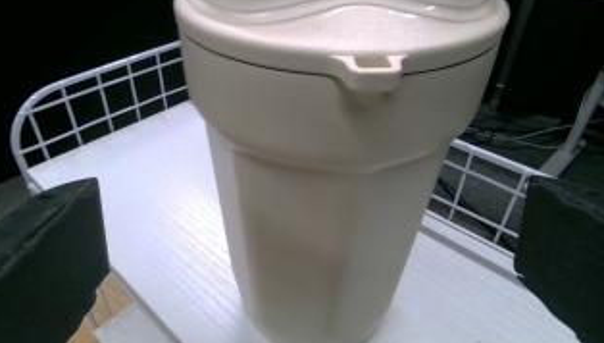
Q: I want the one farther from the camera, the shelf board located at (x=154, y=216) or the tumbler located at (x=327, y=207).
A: It's the shelf board.
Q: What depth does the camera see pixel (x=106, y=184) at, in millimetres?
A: Its depth is about 264mm.
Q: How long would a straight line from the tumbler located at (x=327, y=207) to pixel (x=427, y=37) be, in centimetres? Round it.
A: Roughly 5cm.
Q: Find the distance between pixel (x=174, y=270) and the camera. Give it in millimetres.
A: 217mm.
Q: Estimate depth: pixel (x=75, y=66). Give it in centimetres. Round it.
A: Roughly 130cm.
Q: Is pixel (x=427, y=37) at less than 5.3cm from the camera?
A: no
